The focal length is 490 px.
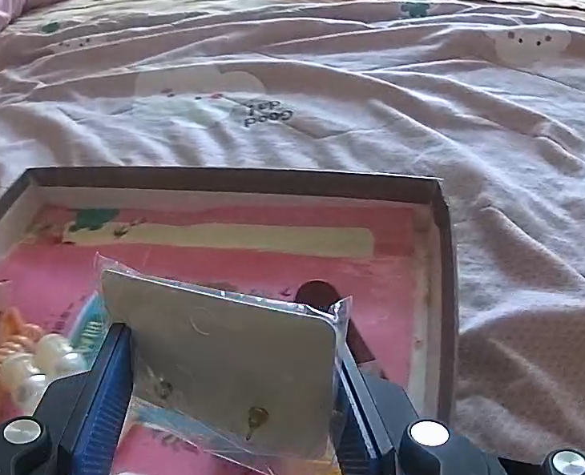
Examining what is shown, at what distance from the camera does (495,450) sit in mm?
196

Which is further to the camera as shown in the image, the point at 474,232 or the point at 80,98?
the point at 80,98

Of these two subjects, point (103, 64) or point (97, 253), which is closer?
point (97, 253)

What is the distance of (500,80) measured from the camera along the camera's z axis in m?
0.426

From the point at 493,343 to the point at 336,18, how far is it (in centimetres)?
47.1

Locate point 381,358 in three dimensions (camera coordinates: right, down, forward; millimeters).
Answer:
(46, 61, 242)

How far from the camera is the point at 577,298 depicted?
0.221 m

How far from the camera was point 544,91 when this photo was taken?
1.330 ft

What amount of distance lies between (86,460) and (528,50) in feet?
1.752

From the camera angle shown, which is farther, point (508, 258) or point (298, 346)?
point (508, 258)

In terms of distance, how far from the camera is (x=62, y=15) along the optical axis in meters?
0.857

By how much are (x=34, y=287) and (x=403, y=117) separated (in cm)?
30.7

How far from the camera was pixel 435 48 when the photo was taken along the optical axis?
47.4 centimetres

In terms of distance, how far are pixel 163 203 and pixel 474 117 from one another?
0.258 meters

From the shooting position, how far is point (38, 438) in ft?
0.228

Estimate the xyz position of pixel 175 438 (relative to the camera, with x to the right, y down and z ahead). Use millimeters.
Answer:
(-53, 96, 216)

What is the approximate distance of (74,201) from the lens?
1.150ft

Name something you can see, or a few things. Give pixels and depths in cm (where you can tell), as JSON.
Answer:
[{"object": "clear bag", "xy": [230, 364]}, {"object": "tray", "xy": [446, 252], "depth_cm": 24.6}]
